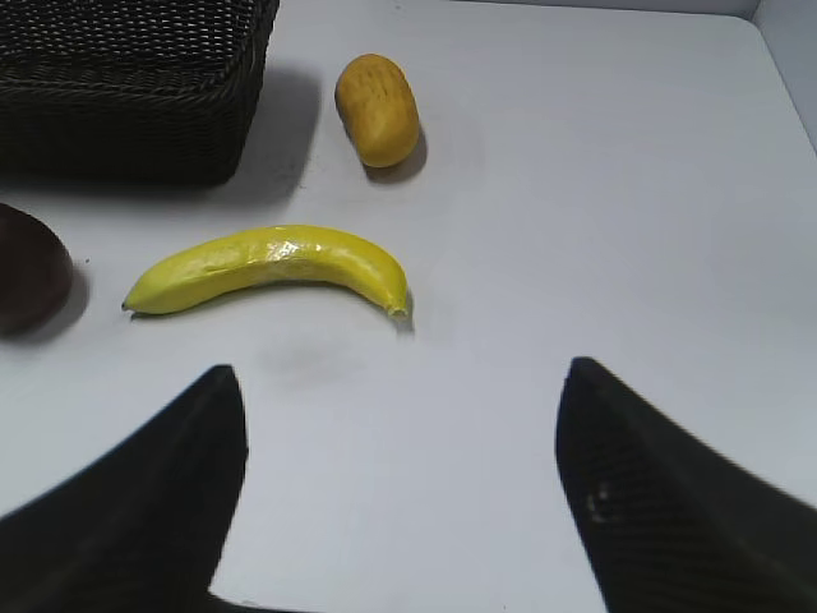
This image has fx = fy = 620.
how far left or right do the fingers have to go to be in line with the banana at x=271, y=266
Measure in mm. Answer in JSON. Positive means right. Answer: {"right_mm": -85}
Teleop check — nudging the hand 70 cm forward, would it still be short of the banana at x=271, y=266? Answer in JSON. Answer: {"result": false}
